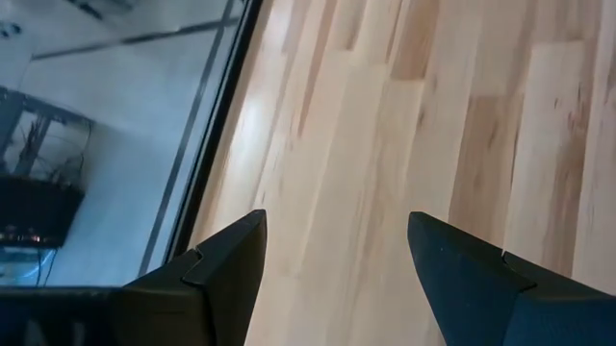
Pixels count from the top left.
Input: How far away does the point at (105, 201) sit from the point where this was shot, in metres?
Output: 2.313 m
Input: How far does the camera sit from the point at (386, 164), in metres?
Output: 0.319 m
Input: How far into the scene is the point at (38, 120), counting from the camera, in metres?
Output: 2.666 m
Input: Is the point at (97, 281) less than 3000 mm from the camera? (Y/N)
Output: Y
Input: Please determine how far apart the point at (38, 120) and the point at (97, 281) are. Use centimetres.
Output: 161.3 cm
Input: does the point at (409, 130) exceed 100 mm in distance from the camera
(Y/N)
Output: Y
